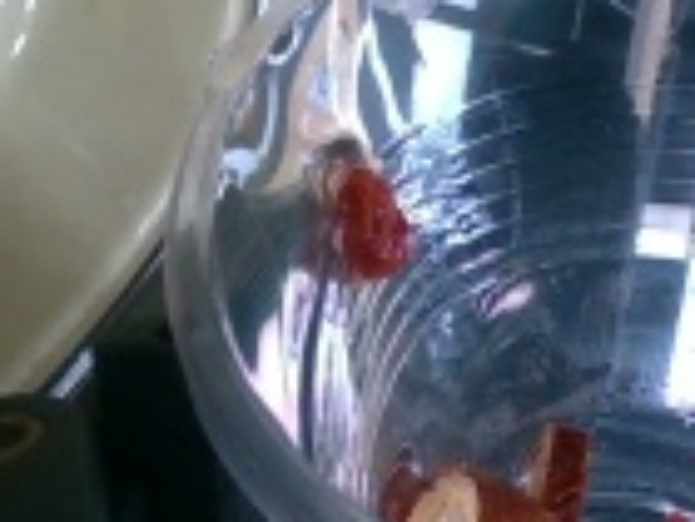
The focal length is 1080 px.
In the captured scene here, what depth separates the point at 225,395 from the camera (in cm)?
7.2

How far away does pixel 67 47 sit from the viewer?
143mm

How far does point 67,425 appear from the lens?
72 mm

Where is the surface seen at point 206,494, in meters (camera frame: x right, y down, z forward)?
(-0.009, 0.016, 0.077)

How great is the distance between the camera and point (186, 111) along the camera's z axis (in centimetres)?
14.4

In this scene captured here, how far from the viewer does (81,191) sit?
0.138 metres

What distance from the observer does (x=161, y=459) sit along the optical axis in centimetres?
7.7

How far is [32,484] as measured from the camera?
0.219ft

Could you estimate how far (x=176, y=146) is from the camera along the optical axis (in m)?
0.142

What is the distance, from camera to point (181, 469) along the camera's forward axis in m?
0.077
